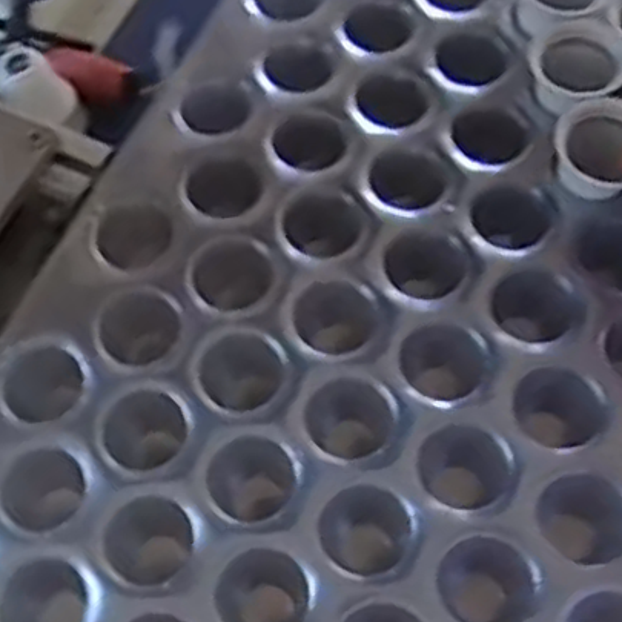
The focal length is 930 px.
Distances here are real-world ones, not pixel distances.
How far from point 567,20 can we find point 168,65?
0.847 ft

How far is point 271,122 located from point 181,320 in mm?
141

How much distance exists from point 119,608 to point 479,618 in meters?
0.173

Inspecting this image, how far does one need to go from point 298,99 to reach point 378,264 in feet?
0.395

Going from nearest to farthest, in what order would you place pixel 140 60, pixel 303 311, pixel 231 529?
pixel 231 529, pixel 303 311, pixel 140 60

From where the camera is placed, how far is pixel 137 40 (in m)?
0.647

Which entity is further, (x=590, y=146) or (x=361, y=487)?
(x=590, y=146)

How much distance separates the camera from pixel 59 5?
62.6 cm

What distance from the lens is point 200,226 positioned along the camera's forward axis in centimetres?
51.3

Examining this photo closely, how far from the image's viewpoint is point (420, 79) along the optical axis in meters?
0.567

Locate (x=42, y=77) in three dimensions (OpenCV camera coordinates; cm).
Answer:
(-16.5, -14.1, 57.4)

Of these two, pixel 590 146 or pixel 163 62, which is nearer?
pixel 590 146

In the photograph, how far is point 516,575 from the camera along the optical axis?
1.437 feet

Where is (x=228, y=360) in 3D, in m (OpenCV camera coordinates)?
(-0.044, 0.027, 0.485)

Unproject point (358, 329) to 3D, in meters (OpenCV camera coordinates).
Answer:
(0.025, 0.011, 0.507)

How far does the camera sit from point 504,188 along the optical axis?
52.1cm

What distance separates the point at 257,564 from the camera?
42.7 cm

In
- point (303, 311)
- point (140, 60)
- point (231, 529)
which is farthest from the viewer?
point (140, 60)

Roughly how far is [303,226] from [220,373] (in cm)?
10.3

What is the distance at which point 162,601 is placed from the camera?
41.3cm

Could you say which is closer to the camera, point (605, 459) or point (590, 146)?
point (605, 459)

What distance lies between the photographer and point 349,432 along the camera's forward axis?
484 millimetres

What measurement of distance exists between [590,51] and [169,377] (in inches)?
11.84
